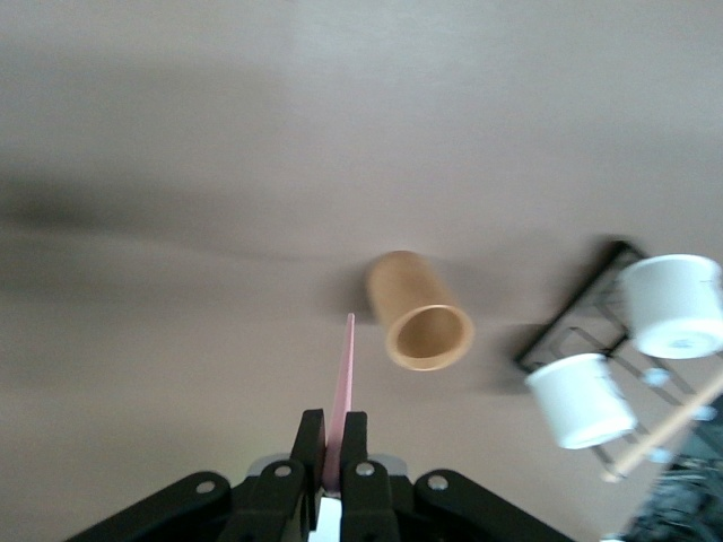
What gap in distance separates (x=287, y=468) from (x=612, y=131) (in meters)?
0.533

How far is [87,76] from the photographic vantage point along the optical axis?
1.265 ft

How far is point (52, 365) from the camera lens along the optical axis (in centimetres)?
51.2

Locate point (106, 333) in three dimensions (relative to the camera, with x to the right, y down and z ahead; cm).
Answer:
(-29.9, 7.1, 50.5)

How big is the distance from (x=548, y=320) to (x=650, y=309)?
0.156 meters

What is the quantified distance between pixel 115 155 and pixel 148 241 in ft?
0.301

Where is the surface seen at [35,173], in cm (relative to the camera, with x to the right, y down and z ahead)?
(-31.4, -9.5, 41.4)

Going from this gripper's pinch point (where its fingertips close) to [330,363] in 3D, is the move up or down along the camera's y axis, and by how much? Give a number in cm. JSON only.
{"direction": "down", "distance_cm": 6.0}

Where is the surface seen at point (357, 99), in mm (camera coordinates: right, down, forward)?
(-7, -172, 434)

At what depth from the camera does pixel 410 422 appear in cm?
66.0

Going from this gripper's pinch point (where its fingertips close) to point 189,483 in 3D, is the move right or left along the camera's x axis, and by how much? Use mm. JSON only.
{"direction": "left", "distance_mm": 33}

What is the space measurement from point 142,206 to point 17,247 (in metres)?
0.135

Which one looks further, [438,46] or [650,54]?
[650,54]

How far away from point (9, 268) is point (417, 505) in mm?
518

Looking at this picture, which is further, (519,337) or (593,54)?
(519,337)

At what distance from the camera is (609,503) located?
85.9 centimetres

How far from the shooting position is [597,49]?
45.0 cm

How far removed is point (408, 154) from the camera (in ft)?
1.539

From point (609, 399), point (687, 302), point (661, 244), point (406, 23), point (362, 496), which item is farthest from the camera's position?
point (661, 244)

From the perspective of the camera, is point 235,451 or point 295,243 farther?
point 235,451

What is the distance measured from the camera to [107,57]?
38.2cm

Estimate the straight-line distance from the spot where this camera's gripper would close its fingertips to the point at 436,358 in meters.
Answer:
0.303

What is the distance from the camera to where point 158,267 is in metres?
0.479

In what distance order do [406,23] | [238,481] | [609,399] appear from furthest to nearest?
[238,481], [609,399], [406,23]

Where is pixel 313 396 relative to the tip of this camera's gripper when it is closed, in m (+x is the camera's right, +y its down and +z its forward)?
(-0.059, 0.112, 0.440)

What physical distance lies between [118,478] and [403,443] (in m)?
0.416

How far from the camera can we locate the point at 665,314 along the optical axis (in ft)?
1.474
